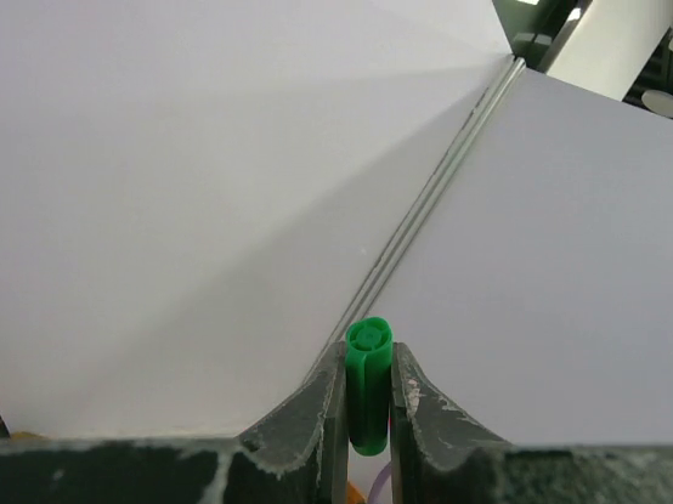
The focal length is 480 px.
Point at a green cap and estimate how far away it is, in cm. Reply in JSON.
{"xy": [371, 337], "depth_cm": 13.3}
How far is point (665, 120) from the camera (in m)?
0.807
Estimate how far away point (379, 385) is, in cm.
12.9
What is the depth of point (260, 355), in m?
0.870
